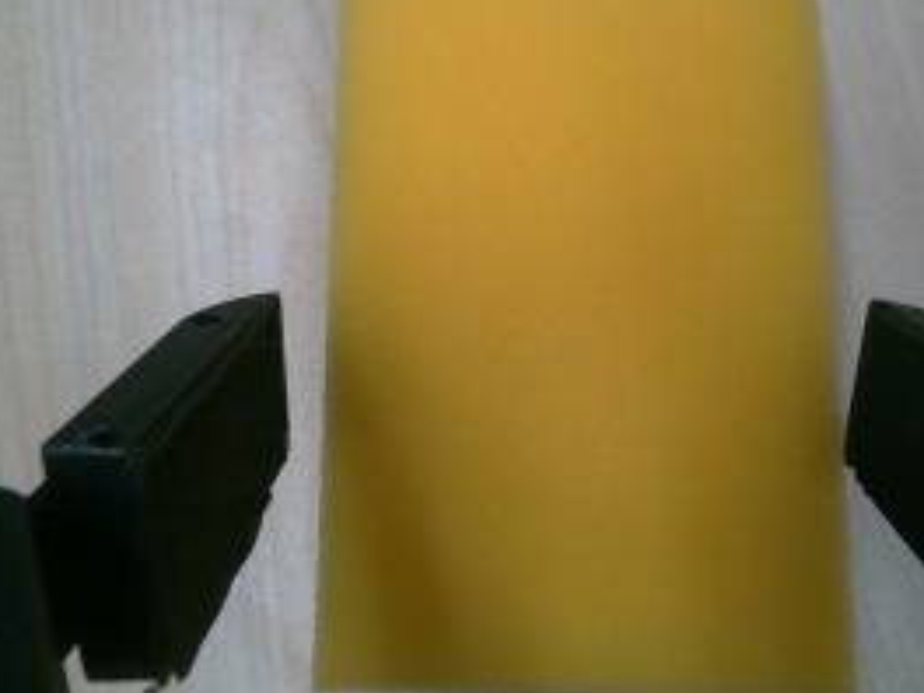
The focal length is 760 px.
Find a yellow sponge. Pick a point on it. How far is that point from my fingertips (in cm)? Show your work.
Where the fingertips would meet: pixel (552, 323), depth ≈ 11.2 cm
Yellow sponge: pixel (582, 495), depth ≈ 8.3 cm
Ahead = object depth − fingertip depth = 8.3 − 11.2 = -2.9 cm
Right of the fingertips ≈ 0.1 cm
Down from the fingertips ≈ 1.7 cm
Distance = √(ahead² + right² + down²) = √((-2.9)² + 0.1² + 1.7²) = 3.4 cm
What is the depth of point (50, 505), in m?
0.063
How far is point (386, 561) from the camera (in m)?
0.084
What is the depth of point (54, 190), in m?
0.145
